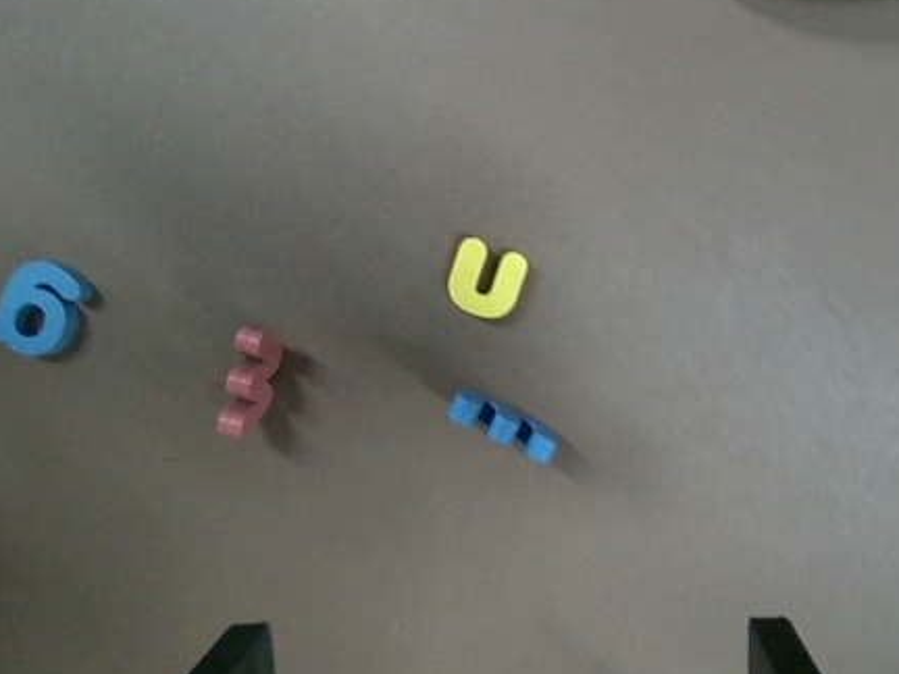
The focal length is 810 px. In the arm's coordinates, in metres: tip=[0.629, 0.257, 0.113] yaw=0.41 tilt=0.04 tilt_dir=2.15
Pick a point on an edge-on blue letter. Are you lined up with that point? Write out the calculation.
Edge-on blue letter: pixel (506, 427)
Going straight down, the gripper lands at: (534, 483)
Gap right in the picture ≈ -0.008 m
Gap up in the picture ≈ 0.024 m
Picture right, in the arm's axes = (cos(yaw), sin(yaw)) = (cos(0.41), sin(0.41)) = (0.917, 0.399)
Picture up, in the arm's axes = (-sin(yaw), cos(yaw)) = (-0.399, 0.917)
Move = gap right × picture right + gap up × picture up = -0.008 × (0.917, 0.399) + 0.024 × (-0.399, 0.917) = (-0.017, 0.019) m
Goal = tip + move = (0.629, 0.257) + (-0.017, 0.019) = (0.612, 0.276) m
Distance to move = √((-0.017)² + 0.019²) = 0.025 m
Lined up (within 0.02 m)? 0.025 ≥ 0.02, so no
